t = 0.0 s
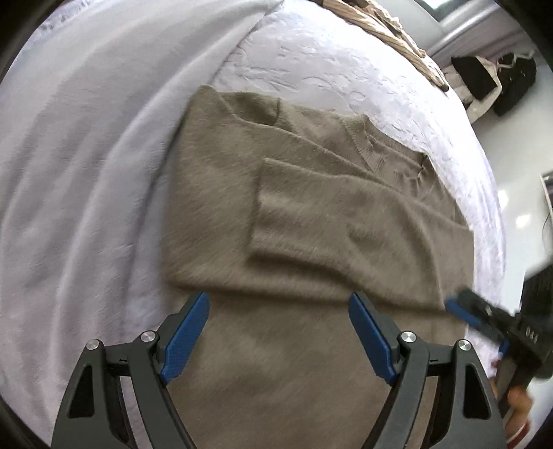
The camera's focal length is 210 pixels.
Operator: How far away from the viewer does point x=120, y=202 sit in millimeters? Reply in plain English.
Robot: The distance between the lens and point x=120, y=202 is 116 millimeters.
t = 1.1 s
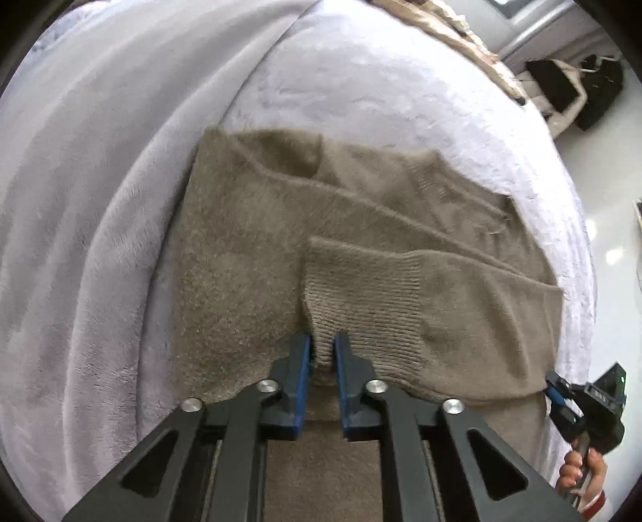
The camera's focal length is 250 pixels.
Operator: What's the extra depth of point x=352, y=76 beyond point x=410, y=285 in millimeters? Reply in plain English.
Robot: Point x=352, y=76 is more remote from the camera than point x=410, y=285 by 74 millimeters.
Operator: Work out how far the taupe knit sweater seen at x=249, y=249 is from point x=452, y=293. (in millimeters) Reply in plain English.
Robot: The Euclidean distance from the taupe knit sweater seen at x=249, y=249 to point x=452, y=293 measures 132 millimeters.
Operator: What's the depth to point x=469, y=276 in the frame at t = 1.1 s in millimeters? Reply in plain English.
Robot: The distance from the camera to point x=469, y=276 in the frame at t = 1.1 s is 158 millimeters.
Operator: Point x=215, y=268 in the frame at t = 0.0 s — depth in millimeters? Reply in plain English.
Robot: In camera coordinates, point x=215, y=268 in the frame at t = 0.0 s has a depth of 139 millimeters.
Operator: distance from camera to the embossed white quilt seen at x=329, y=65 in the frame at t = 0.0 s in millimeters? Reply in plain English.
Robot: The range from the camera to the embossed white quilt seen at x=329, y=65 in the frame at t = 0.0 s is 256 millimeters.
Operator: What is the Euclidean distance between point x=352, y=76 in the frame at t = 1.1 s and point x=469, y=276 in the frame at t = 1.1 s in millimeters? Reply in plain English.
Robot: A straight line from point x=352, y=76 in the frame at t = 1.1 s to point x=469, y=276 in the frame at t = 1.1 s would be 242 millimeters long.
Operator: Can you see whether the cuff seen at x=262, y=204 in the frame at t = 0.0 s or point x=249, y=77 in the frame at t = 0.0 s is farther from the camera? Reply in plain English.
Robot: Measured from the camera, the farther of the cuff seen at x=262, y=204 in the frame at t = 0.0 s and point x=249, y=77 in the frame at t = 0.0 s is point x=249, y=77 in the frame at t = 0.0 s.
